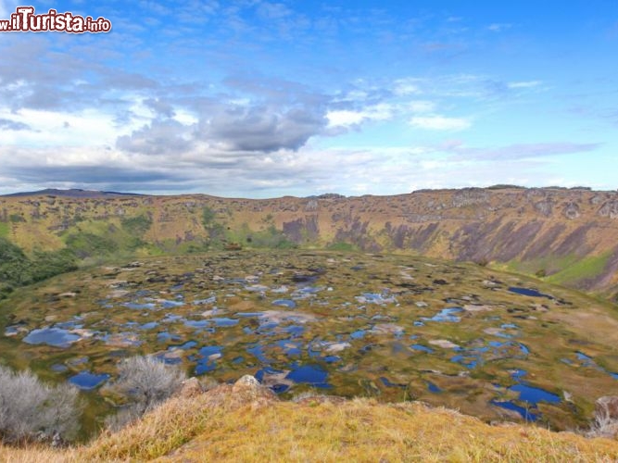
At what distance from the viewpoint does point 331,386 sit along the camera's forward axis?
73.0 m

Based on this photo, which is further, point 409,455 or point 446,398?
point 446,398

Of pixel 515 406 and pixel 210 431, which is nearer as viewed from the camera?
pixel 210 431

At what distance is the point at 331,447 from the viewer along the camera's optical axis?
21732mm

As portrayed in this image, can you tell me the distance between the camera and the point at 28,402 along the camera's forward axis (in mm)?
44794

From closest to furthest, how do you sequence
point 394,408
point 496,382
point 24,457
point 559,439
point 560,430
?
point 24,457
point 559,439
point 394,408
point 560,430
point 496,382

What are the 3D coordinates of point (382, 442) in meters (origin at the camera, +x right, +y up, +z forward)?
(4.58, -13.33, 23.43)

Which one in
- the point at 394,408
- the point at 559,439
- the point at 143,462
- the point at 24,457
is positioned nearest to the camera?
the point at 24,457

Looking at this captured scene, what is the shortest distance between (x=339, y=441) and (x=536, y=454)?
10913 millimetres

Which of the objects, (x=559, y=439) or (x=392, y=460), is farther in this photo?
(x=559, y=439)

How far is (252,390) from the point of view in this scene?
4016 cm

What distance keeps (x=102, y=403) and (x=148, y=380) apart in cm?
1499

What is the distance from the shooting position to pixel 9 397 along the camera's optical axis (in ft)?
142

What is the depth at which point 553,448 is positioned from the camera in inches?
752

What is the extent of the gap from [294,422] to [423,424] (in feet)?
38.7

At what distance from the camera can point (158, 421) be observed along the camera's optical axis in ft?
85.7

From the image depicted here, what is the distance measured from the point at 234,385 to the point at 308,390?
33.4 meters

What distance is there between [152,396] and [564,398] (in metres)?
74.2

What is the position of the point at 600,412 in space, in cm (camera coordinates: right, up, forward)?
(4666, -2919, 6026)

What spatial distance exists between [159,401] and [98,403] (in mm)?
18495

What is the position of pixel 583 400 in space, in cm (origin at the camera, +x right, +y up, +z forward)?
(5121, -3184, 7033)

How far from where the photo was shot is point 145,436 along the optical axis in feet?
76.5

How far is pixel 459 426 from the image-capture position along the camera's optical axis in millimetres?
32919
